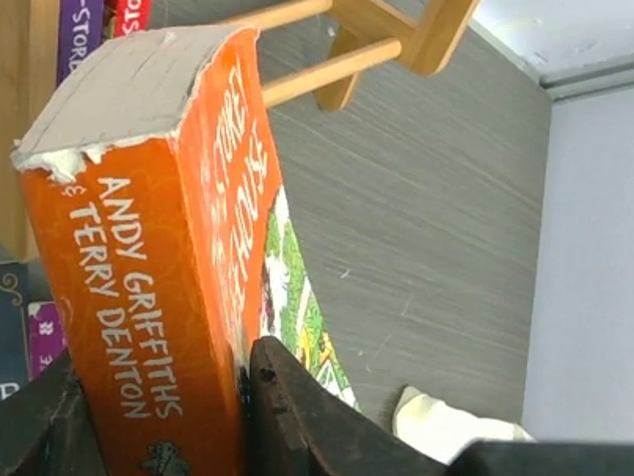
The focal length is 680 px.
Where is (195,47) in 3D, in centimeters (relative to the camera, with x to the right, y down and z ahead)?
(-2.3, -3.6, 12.7)

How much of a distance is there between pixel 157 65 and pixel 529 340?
2.571 feet

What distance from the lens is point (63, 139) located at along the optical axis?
0.096 m

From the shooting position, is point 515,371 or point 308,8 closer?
point 308,8

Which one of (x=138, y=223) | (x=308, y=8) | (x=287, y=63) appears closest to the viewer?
(x=138, y=223)

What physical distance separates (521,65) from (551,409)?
0.401 m

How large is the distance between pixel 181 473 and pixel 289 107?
476 millimetres

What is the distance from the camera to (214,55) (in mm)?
124

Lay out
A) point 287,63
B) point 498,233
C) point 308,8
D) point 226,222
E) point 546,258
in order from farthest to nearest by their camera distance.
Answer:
point 546,258 > point 498,233 > point 287,63 > point 308,8 > point 226,222

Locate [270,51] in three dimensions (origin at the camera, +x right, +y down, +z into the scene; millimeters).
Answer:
(-39, -150, 556)

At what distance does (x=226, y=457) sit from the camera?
0.115 metres

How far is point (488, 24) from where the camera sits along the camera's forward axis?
2.659 ft

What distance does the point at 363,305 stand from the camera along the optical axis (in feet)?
2.045

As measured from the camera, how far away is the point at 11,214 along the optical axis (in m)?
0.270

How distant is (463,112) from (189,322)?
69.5 centimetres

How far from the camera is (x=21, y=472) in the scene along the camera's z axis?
0.069m

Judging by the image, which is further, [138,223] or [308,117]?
[308,117]

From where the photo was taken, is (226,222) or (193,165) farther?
(226,222)

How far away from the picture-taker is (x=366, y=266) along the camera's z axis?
0.629 metres

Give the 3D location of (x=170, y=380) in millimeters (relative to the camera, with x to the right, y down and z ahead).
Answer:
(-24, 24, 109)

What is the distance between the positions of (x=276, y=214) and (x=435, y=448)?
0.492m

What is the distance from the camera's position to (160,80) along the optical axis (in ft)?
0.369

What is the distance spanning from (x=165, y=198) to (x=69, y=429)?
36 mm
